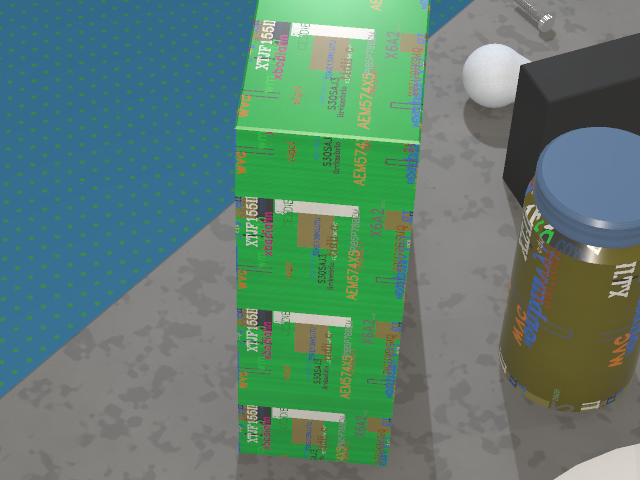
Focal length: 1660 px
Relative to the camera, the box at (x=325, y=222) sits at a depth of 59.8 cm.
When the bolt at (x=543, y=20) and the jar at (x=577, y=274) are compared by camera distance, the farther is the bolt.
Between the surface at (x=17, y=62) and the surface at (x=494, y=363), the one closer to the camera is the surface at (x=494, y=363).
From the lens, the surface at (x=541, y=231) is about 66.1 cm away.
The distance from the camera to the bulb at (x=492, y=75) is 83.6 cm.
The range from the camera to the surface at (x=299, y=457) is 71.0 cm.
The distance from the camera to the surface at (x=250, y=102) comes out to 57.5 cm.
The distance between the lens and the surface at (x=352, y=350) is 65.2 cm.
